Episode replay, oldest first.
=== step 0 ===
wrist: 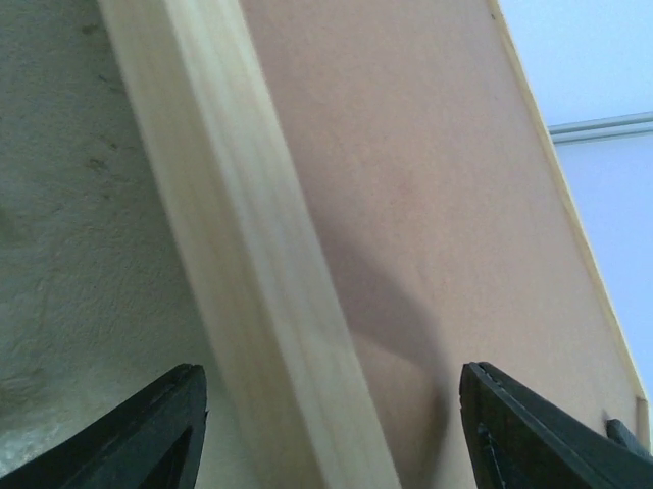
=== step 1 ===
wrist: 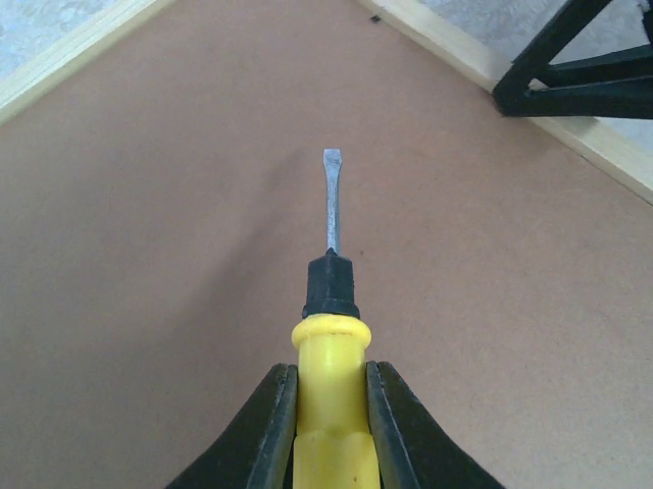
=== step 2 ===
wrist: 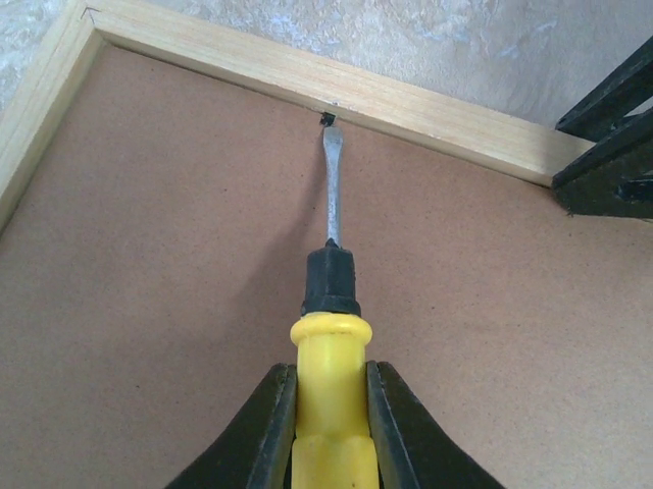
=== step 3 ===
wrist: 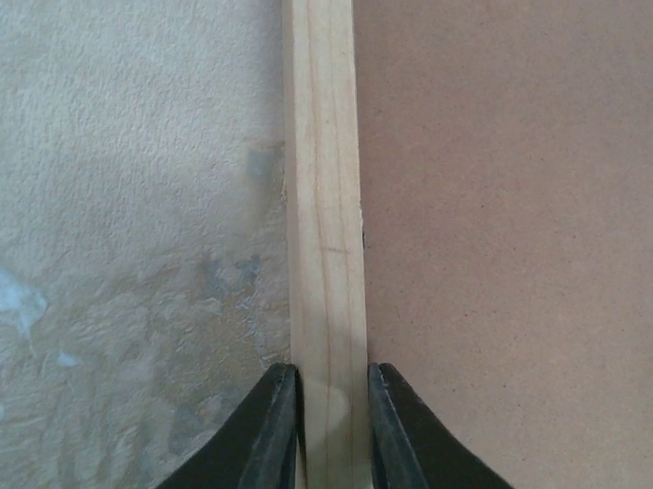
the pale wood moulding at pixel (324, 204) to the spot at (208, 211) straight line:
3.0 cm
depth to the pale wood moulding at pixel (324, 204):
9.1 cm
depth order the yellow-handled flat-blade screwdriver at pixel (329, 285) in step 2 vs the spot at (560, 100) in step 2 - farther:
the spot at (560, 100) in step 2
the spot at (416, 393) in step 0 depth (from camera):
11.1 cm
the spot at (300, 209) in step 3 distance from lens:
9.0 cm
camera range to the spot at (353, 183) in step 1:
17.7 cm
